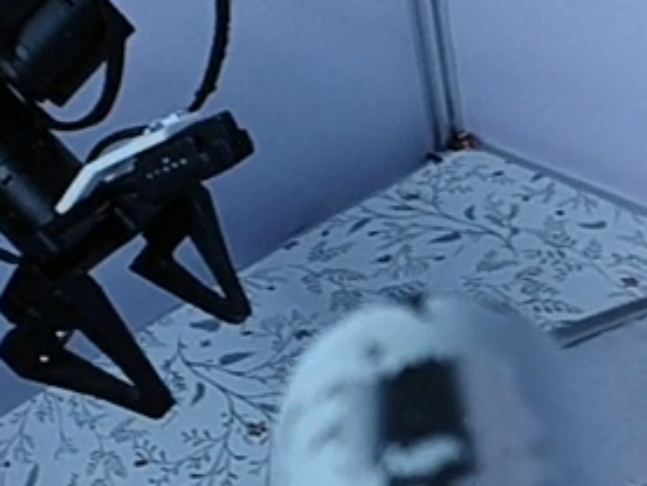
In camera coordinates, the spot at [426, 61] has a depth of 883 millimeters.
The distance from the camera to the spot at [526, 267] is 664 millimeters.
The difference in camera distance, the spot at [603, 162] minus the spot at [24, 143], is 354 millimeters.
